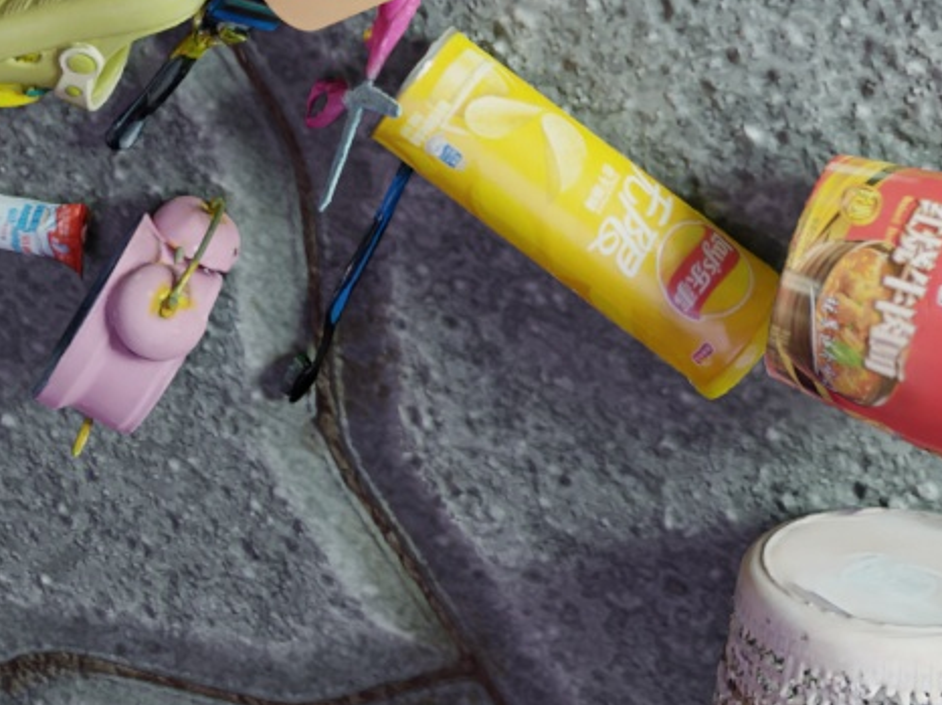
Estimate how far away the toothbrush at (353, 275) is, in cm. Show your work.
Opposite edges: (408, 165), (290, 401)
True size across the line of sight ≈ 14.4 cm
Size in the image = √((408 − 290)² + (401 − 165)²) = 264 px
Focal length ≈ 1850 px
Distance = focal length × true size / size in the image = 1850 × 14.4 / 264 = 100.9 cm
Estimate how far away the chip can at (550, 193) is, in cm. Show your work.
Opposite edges: (407, 78), (763, 354)
True size across the line of sight ≈ 22.0 cm
Size in the image = √((763 − 407)² + (354 − 78)²) = 450 px
Distance = focal length × true size / size in the image = 1850 × 22.0 / 450 = 90.4 cm
